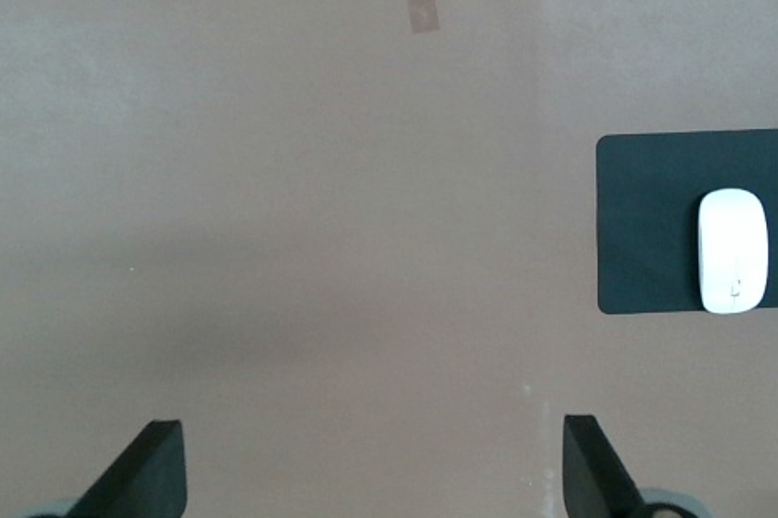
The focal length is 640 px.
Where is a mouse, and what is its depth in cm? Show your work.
Location: (732, 252)
Edges: (733, 189), (733, 311)
Span in the image = 311 - 189 = 122 px
True span ≈ 10.8 cm
Distance from the camera = focal length * true span / span in the image = 640 * 10.8 / 122 = 56.7 cm
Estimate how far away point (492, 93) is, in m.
0.557
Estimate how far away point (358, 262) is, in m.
0.574
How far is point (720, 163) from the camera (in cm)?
56.6
